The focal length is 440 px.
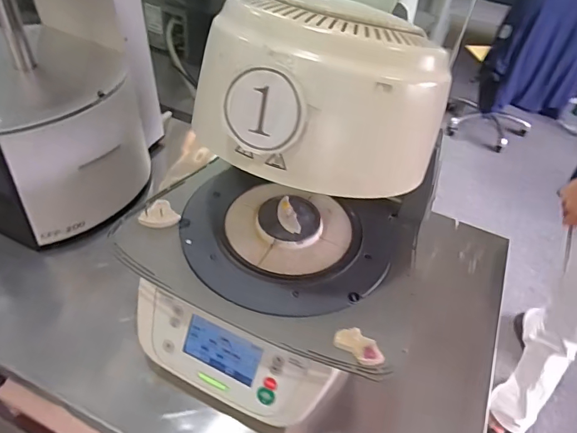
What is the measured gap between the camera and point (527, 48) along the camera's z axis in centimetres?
205.1

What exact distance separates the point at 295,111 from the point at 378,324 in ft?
0.841

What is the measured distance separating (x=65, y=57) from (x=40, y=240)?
0.317 m

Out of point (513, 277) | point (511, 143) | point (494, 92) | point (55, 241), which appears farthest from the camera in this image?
point (511, 143)

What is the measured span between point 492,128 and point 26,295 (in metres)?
2.469

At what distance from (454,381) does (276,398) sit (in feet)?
0.880

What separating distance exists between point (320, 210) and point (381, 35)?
244 millimetres

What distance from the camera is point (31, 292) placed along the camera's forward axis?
2.253 ft

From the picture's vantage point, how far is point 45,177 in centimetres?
64.8

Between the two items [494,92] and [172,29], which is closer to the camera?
[172,29]

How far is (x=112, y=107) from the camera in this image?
0.679m

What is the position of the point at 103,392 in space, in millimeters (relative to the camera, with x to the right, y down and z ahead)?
(-283, 270, 679)

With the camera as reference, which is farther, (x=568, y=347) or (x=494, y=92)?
(x=494, y=92)

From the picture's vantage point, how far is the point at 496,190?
8.107 feet

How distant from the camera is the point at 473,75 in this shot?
2501mm

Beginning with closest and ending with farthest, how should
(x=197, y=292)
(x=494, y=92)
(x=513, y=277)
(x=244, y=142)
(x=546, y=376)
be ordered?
1. (x=244, y=142)
2. (x=197, y=292)
3. (x=546, y=376)
4. (x=513, y=277)
5. (x=494, y=92)

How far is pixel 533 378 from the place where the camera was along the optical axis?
1235mm

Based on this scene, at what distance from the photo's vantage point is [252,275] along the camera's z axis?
529 millimetres

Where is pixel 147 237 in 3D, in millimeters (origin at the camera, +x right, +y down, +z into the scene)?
(-176, 26, 553)

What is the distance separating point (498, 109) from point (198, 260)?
6.927ft

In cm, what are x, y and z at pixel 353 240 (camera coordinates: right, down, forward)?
(8.5, 3.1, 58.1)

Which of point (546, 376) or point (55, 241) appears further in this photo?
point (546, 376)

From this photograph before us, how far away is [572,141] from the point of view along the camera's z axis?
2138 mm
